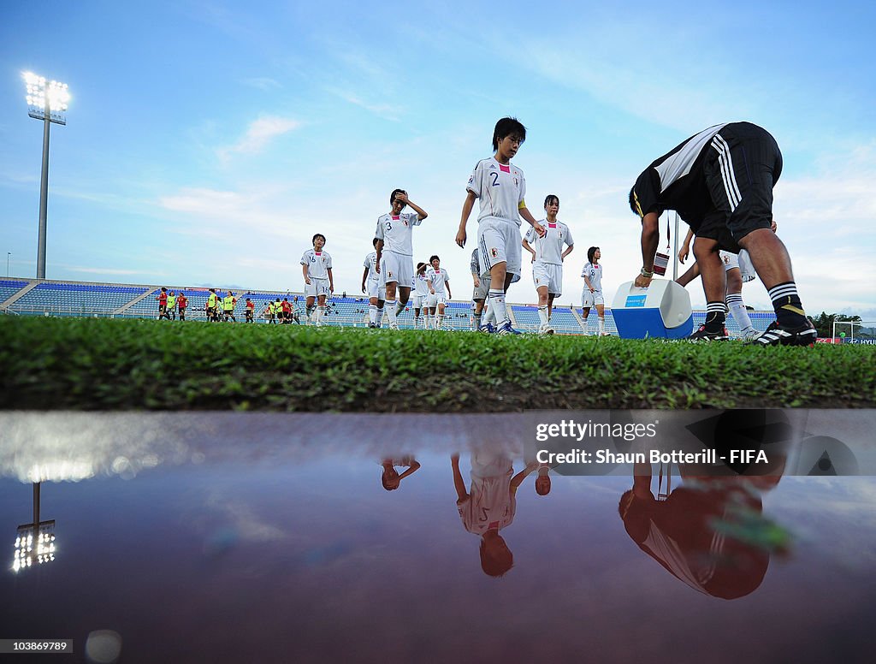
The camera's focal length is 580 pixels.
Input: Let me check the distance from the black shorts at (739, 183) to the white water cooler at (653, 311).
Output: 2.4 ft
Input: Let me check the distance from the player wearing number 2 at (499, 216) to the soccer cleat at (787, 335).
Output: 6.3 ft
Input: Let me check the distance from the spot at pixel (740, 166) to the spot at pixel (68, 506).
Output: 8.4 ft
